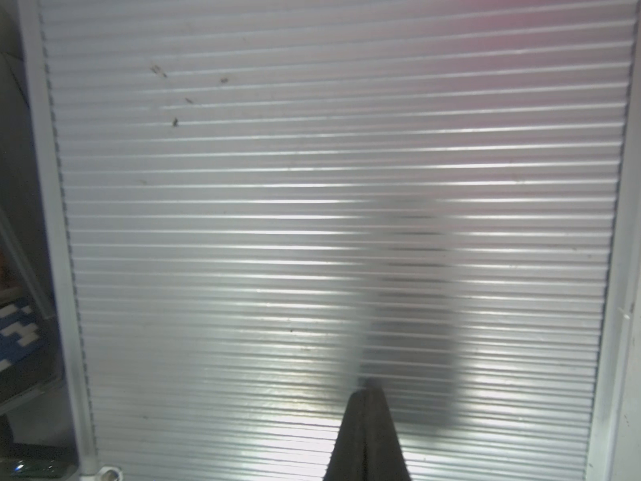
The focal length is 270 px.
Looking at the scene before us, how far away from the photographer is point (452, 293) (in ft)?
0.287

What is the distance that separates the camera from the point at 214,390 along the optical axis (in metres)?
0.106

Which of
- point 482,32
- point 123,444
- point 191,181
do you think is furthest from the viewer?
point 123,444

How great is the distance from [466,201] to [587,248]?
4.2 cm

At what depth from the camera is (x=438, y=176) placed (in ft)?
0.276

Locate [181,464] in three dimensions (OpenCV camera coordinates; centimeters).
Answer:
(-5.7, 8.6, 11.3)

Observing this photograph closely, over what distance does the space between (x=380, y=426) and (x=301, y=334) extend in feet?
0.124

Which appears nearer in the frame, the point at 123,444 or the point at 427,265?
the point at 427,265

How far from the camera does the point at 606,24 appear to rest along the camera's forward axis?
7.0cm

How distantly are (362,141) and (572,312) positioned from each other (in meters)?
0.087

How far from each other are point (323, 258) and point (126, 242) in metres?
0.074

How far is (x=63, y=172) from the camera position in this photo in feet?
0.348

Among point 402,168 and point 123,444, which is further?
point 123,444

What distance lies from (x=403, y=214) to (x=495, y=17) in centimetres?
5.9

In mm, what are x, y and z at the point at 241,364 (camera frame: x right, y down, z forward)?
(-29, 44, 103)

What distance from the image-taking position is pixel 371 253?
0.090 m

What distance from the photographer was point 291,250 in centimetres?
9.4

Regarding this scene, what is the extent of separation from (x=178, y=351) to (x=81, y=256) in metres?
0.050

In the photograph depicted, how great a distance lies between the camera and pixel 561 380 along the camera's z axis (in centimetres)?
8.7

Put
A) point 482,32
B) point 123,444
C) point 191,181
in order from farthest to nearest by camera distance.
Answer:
1. point 123,444
2. point 191,181
3. point 482,32

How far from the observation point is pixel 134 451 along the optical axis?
0.385ft

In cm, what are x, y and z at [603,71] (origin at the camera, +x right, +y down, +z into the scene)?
(8.1, -4.5, 7.2)

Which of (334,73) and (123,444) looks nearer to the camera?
(334,73)
